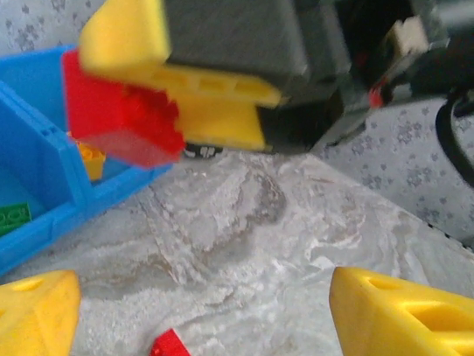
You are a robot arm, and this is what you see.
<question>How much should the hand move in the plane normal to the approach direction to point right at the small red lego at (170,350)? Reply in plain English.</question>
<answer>You'd move 2.8 cm to the left and 21.3 cm down.</answer>
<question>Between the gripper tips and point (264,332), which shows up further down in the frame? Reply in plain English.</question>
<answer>In the frame, point (264,332) appears further down.</answer>
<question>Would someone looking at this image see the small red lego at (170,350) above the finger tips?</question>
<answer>No.</answer>
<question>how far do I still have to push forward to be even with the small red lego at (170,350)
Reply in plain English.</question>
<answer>13.1 cm ahead.</answer>
